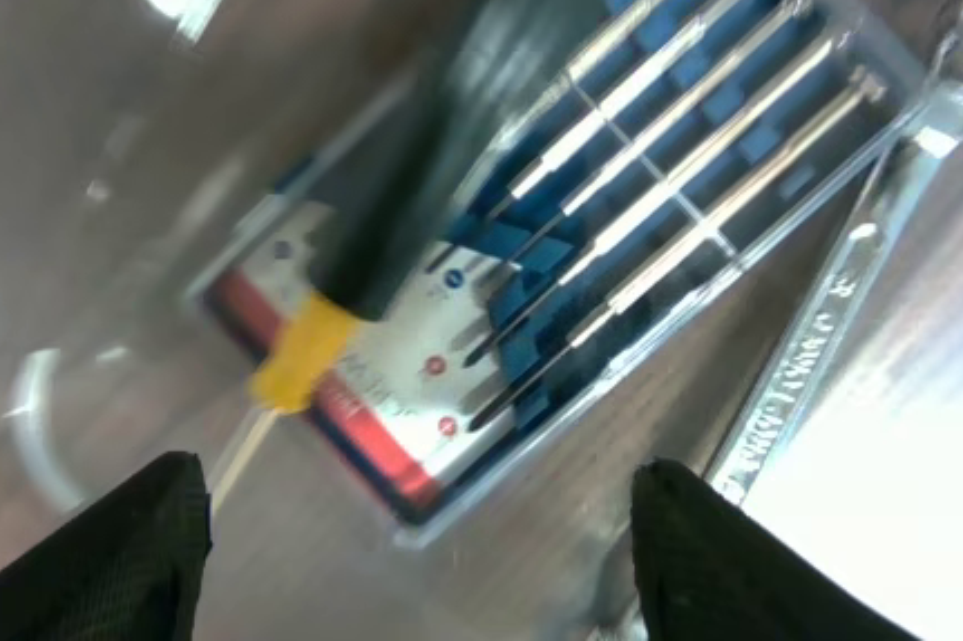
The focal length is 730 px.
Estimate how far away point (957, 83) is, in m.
0.15
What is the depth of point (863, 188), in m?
0.15
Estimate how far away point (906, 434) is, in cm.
15.5
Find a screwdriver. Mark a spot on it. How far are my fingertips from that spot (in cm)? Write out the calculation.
Where the fingertips would meet: pixel (414, 495), depth ~ 9.5 cm
Screwdriver: pixel (479, 81), depth ~ 13.9 cm
Forward = object depth - fingertip depth = 13.9 - 9.5 = 4.4 cm
Right of the fingertips ~ 1.2 cm
Down from the fingertips ~ -6.4 cm
Straight-line distance = sqrt(forward**2 + right**2 + down**2) = sqrt(4.4**2 + 1.2**2 + (-6.4)**2) = 7.9 cm
